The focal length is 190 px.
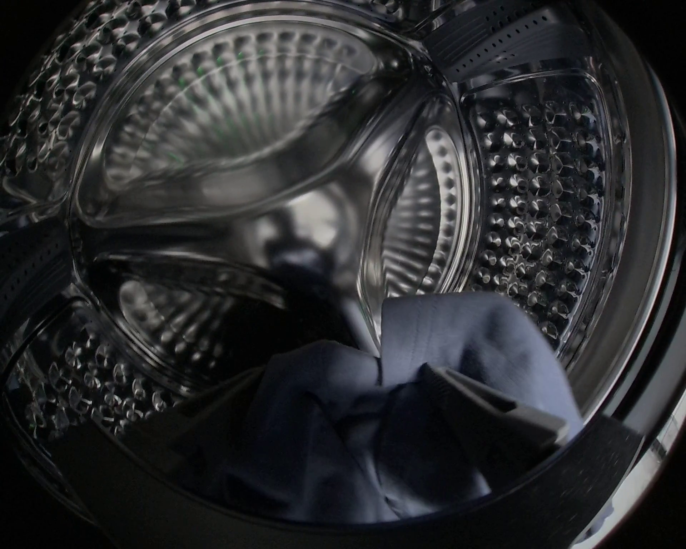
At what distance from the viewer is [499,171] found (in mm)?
181

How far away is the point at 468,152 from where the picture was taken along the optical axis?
0.201 meters

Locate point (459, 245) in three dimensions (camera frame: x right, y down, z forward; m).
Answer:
(0.190, -0.046, 0.269)

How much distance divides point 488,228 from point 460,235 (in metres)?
0.047

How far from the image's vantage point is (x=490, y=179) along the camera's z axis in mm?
200

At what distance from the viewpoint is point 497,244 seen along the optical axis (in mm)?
219

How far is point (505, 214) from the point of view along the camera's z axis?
199mm

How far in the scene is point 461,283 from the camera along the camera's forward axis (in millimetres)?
278

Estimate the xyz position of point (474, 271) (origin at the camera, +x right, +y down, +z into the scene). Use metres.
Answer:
(0.212, -0.005, 0.260)

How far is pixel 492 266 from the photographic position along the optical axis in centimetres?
23.1

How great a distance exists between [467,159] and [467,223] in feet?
0.321

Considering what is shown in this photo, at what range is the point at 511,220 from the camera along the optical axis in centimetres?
19.3

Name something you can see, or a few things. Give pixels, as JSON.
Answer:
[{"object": "drum", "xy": [213, 142]}]
